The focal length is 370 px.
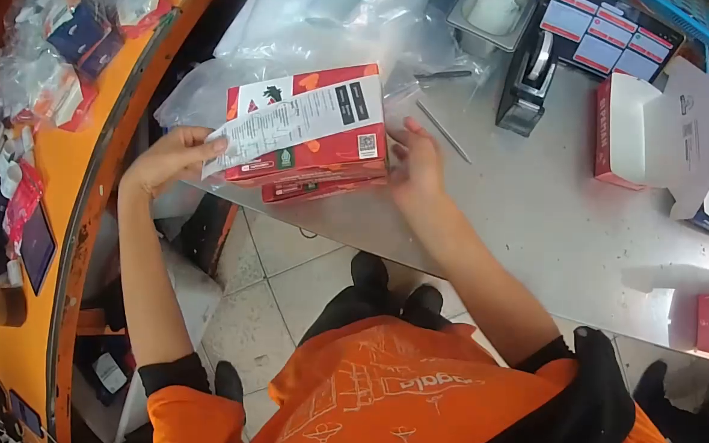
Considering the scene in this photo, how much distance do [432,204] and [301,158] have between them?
140 mm

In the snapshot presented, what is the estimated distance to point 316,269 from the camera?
1.331 m

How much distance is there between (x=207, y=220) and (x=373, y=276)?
26.03 inches

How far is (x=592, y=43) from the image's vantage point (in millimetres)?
466

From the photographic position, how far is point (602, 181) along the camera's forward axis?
49.0 centimetres

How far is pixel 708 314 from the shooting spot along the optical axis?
15.52 inches

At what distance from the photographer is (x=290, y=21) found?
1.807ft

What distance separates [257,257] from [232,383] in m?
0.514

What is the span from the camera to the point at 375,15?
49.3cm

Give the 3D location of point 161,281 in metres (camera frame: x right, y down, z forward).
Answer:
(-0.200, 0.058, 0.339)

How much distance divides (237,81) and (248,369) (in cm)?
117.4

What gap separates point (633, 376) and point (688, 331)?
0.994 m

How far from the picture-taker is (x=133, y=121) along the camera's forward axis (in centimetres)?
67.6

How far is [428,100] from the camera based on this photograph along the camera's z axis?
552 millimetres

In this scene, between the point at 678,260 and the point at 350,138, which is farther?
the point at 678,260

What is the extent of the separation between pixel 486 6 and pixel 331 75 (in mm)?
352

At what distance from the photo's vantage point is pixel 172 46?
68.6 centimetres

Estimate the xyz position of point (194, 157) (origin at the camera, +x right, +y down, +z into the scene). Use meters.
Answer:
(-0.177, -0.069, 0.376)

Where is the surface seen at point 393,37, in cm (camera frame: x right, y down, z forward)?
(5.0, -27.9, 51.2)
